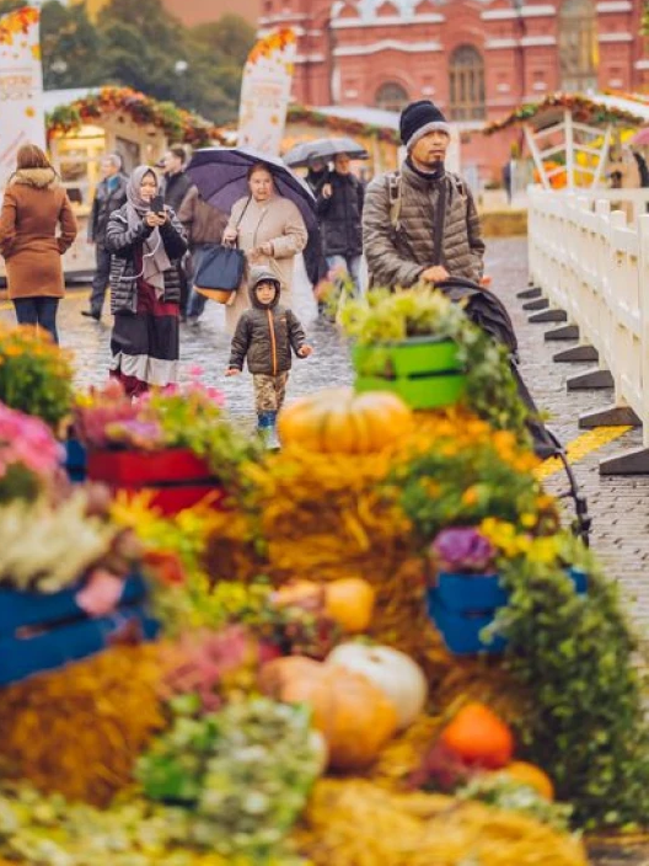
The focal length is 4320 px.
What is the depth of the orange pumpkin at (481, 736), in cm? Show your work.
Edge pixels: (438, 738), (513, 738)
Actual size ≈ 14.9 cm
Size in the image = 513 - 438 = 75 px
Distance from the camera = focal length * actual size / size in the image = 4320 * 14.9 / 75 = 858.2 cm
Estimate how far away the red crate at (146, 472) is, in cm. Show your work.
Edge pixels: (88, 480), (219, 483)
Actual size ≈ 29.0 cm
Size in the image = sqrt((219 - 88)^2 + (483 - 480)^2) = 131 px
Distance from the camera = focal length * actual size / size in the image = 4320 * 29.0 / 131 = 956.3 cm
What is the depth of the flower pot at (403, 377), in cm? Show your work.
Edge pixels: (354, 382), (464, 375)
Actual size ≈ 26.3 cm
Size in the image = sqrt((464 - 354)^2 + (382 - 375)^2) = 110 px
Distance from the camera = focal length * actual size / size in the image = 4320 * 26.3 / 110 = 1032.9 cm
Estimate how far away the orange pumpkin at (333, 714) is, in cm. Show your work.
Edge pixels: (279, 658), (370, 764)
Actual size ≈ 27.1 cm
Size in the image = sqrt((370 - 279)^2 + (764 - 658)^2) = 140 px
Distance from the camera = focal length * actual size / size in the image = 4320 * 27.1 / 140 = 836.2 cm
